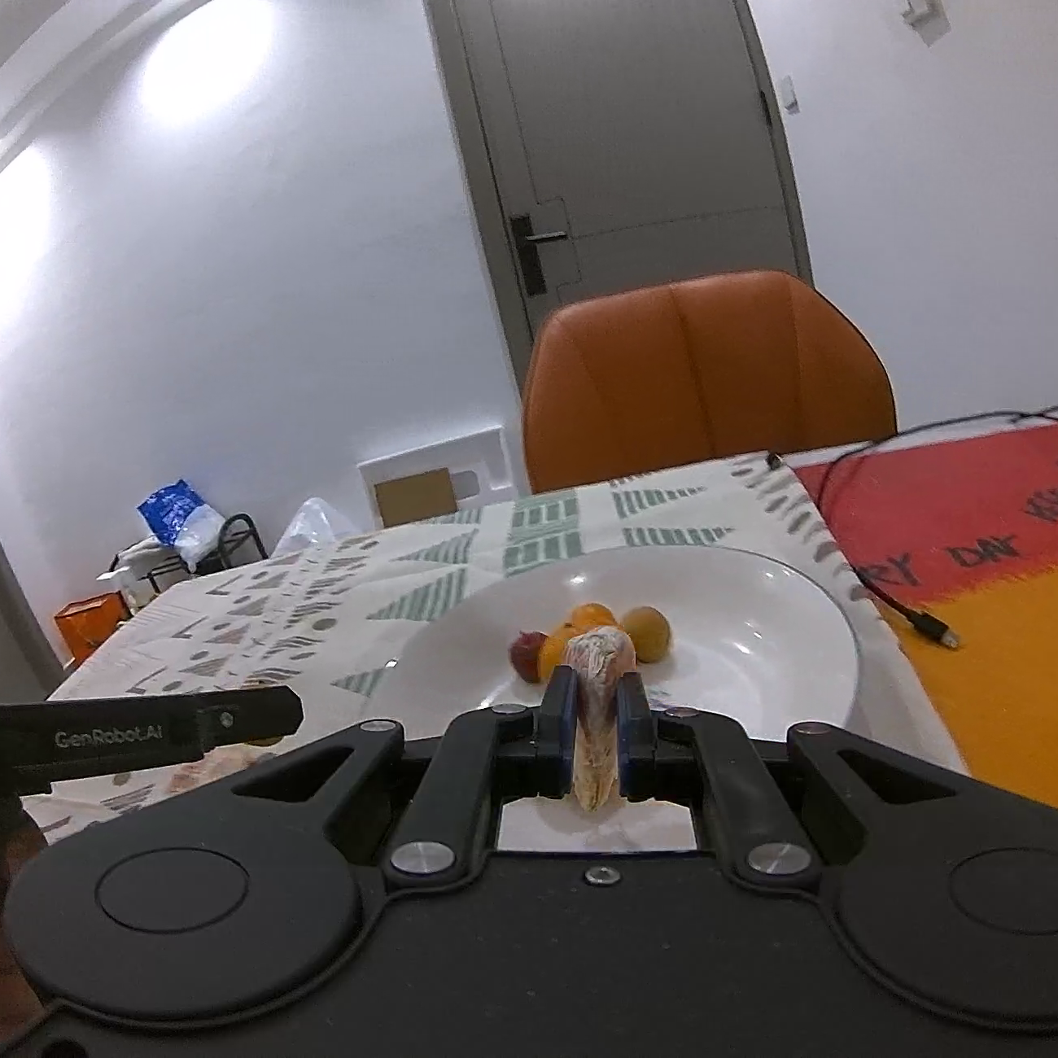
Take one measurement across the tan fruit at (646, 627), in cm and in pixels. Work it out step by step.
Real size ≈ 2.7 cm
Edges: (636, 608), (663, 659)
Size in pixels = sqrt((663 - 636)^2 + (659 - 608)^2) = 58 px
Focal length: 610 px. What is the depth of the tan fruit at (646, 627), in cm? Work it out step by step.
Distance from the camera = focal length * real size / size in pixels = 610 * 2.7 / 58 = 28.4 cm
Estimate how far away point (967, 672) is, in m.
0.238
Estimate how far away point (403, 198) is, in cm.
144.8
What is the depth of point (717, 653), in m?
0.278
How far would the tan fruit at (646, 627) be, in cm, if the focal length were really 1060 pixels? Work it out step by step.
Distance from the camera = focal length * real size / size in pixels = 1060 * 2.7 / 58 = 49.3 cm
